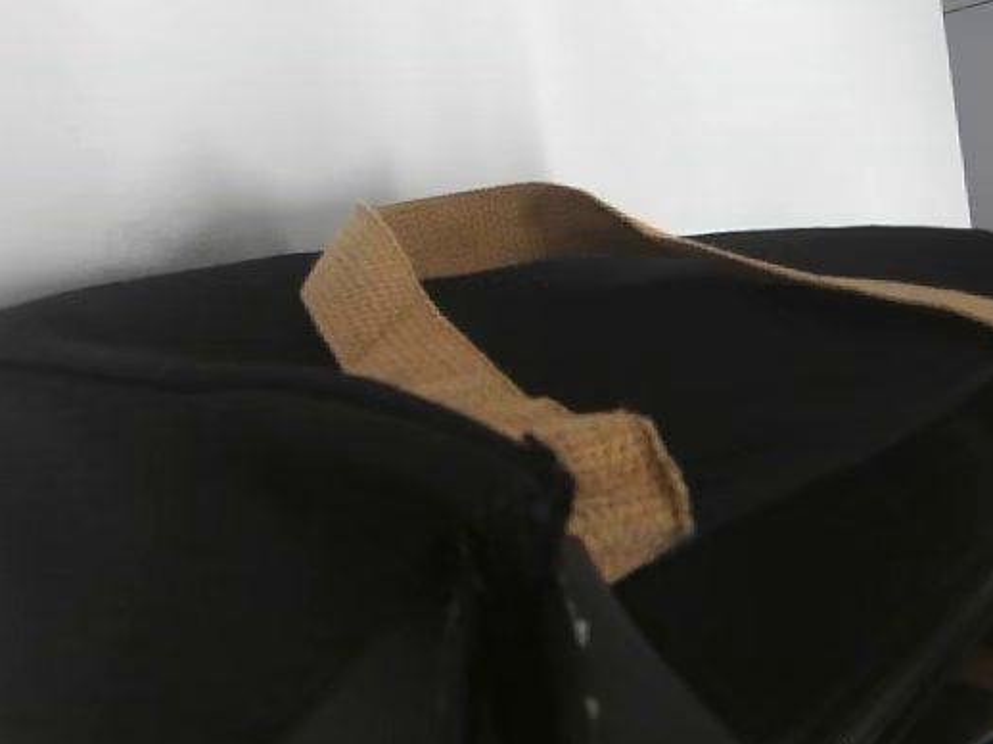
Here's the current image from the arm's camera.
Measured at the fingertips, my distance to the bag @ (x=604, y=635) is 0.032 meters.
